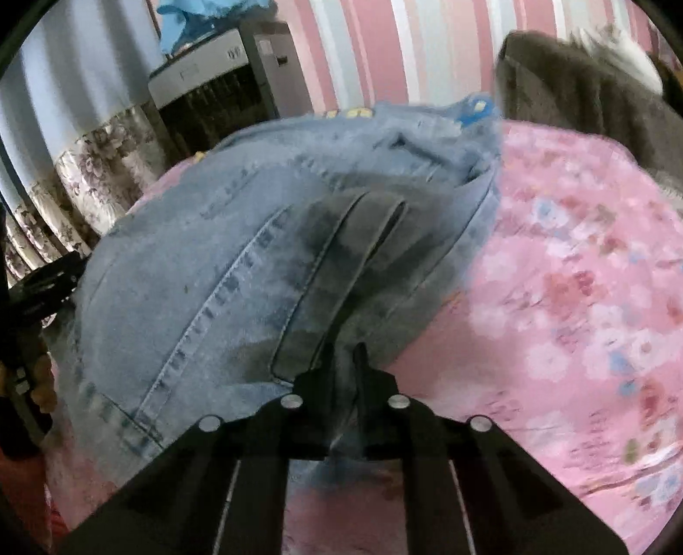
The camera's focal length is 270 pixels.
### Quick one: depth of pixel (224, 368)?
4.7 inches

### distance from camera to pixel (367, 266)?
5.2 inches

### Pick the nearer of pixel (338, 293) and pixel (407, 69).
pixel (338, 293)

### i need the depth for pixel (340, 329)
5.0 inches

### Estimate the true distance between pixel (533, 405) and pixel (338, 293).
4.5 inches

